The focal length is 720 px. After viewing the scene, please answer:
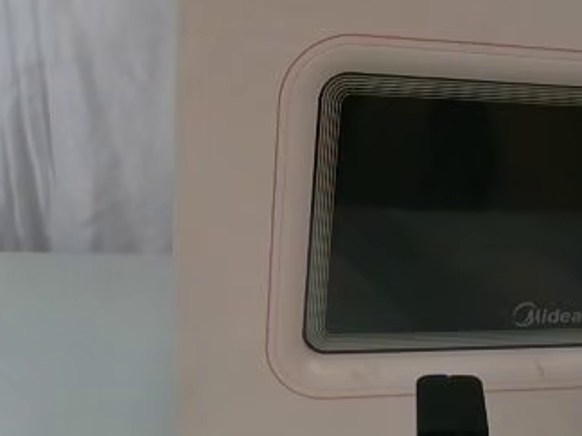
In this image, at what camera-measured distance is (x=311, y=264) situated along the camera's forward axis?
1.010 ft

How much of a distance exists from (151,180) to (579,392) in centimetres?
41.2

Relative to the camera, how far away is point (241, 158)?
0.283 meters

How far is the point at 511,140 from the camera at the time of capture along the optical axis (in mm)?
292

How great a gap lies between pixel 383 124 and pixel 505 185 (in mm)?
63

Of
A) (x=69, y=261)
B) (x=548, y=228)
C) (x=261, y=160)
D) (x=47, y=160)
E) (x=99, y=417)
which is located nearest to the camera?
(x=261, y=160)

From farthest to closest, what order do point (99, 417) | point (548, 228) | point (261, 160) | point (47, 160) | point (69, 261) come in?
point (47, 160), point (69, 261), point (99, 417), point (548, 228), point (261, 160)

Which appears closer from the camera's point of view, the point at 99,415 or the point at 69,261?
the point at 99,415

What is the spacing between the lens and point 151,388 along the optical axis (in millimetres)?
425

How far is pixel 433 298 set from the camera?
1.054 feet

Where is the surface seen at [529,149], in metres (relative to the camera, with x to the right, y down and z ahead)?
(0.102, -0.029, 0.294)

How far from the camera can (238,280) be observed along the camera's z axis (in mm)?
304

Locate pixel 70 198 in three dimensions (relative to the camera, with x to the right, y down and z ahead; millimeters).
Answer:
(-183, -19, 639)

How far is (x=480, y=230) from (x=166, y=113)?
1.219ft

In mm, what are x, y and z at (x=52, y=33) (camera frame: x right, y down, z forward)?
(-187, -148, 587)

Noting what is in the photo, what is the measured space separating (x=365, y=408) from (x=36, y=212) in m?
0.407

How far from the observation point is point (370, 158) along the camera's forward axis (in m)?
0.291

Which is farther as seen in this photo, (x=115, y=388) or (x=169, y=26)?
(x=169, y=26)

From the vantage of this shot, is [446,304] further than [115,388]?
No

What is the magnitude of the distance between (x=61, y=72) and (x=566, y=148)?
1.437 ft

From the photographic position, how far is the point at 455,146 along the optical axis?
29.1 cm

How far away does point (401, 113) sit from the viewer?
0.929 feet

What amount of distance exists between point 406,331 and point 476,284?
0.038 m
